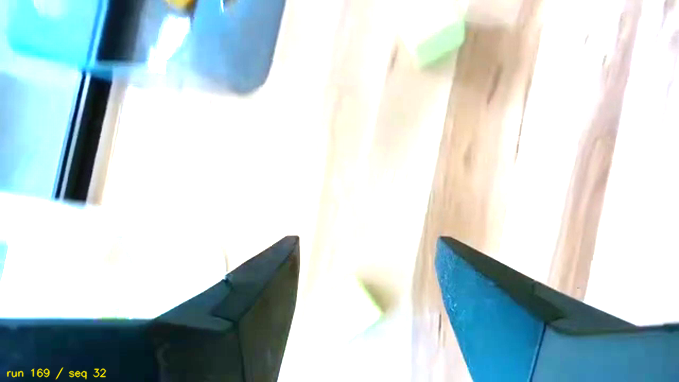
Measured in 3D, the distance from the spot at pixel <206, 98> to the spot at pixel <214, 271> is 14 cm.
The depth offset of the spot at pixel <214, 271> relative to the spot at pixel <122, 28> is -8 cm.
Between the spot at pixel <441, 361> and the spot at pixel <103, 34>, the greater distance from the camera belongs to the spot at pixel <103, 34>.
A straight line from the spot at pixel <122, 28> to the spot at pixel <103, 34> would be 2 cm long.
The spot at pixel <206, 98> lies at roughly 29 cm from the camera.
